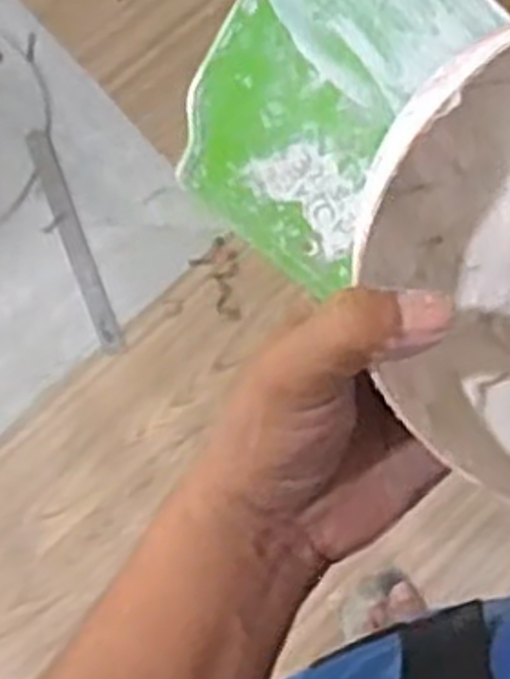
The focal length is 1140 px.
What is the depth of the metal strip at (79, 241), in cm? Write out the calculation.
Edge pixels: (33, 130), (114, 351)
Physical span ≈ 30.6 cm
Span in pixels = √((114 - 33)² + (351 - 130)²) = 235 px
Depth = focal length · physical span / span in pixels = 1140 · 30.6 / 235 = 148.4 cm
